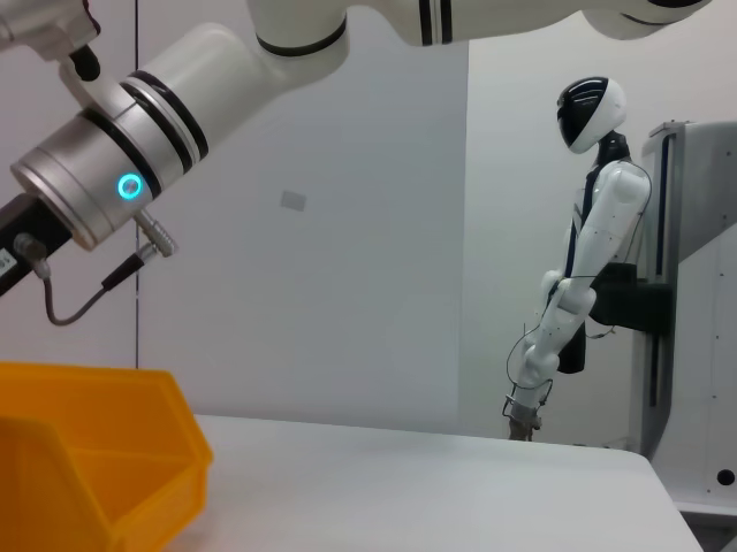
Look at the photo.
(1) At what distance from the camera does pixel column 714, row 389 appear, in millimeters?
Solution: I'd say 1822 mm.
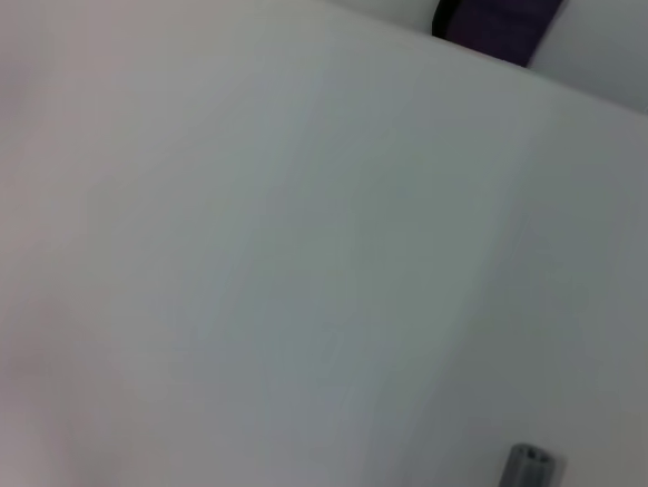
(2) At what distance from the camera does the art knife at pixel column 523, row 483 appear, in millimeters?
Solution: I'd say 190 mm.
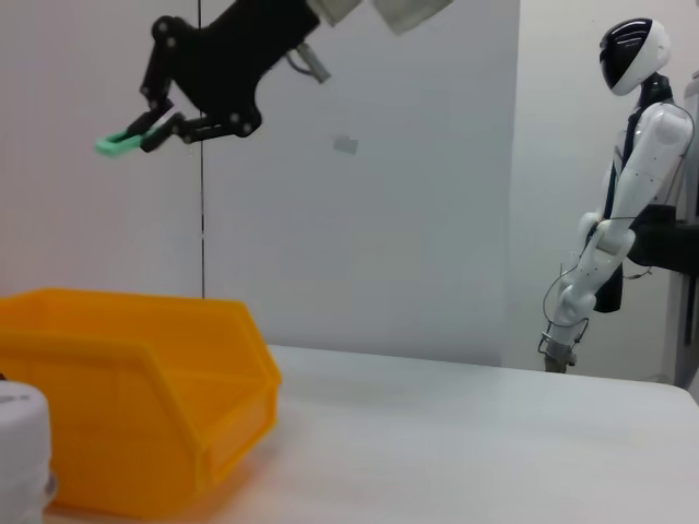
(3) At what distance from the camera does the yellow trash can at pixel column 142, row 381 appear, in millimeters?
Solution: I'd say 404 mm.
